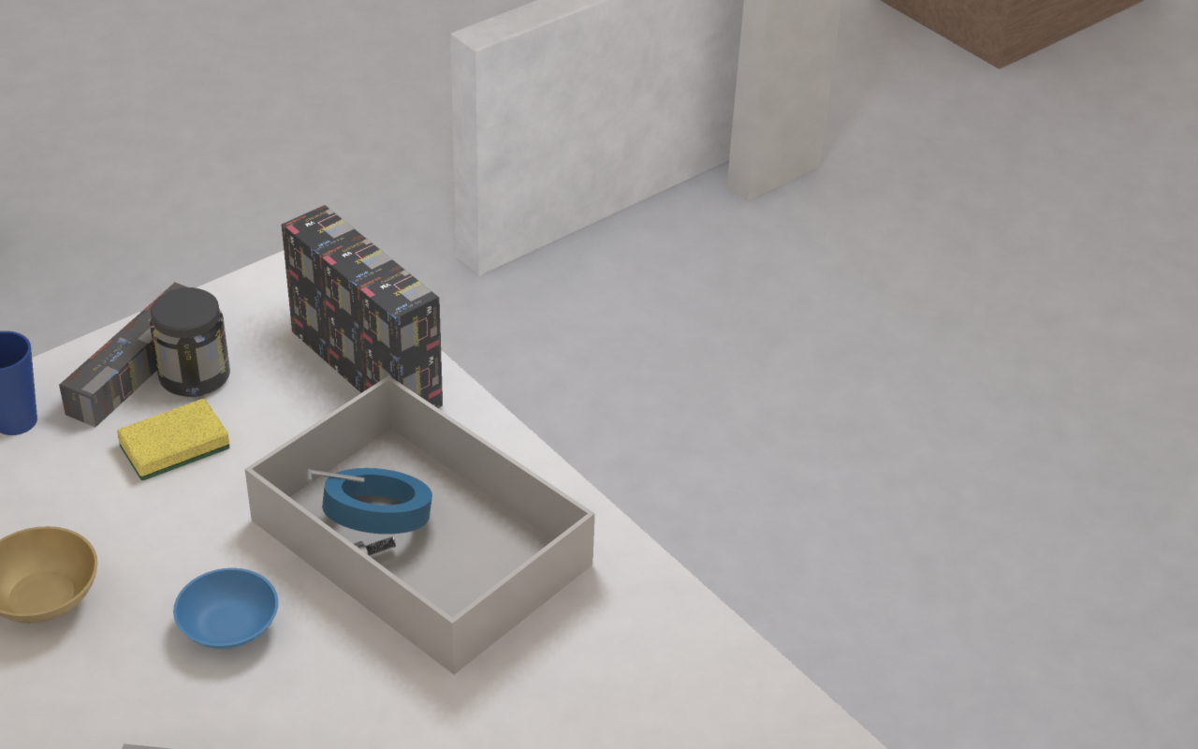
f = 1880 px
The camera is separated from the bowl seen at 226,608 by 187 cm.
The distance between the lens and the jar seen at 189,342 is 205 cm.
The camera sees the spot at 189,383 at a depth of 208 cm.
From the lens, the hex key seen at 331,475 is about 195 cm away.
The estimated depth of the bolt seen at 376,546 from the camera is 192 cm.
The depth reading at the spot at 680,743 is 177 cm.
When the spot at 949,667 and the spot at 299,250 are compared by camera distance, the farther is the spot at 949,667.
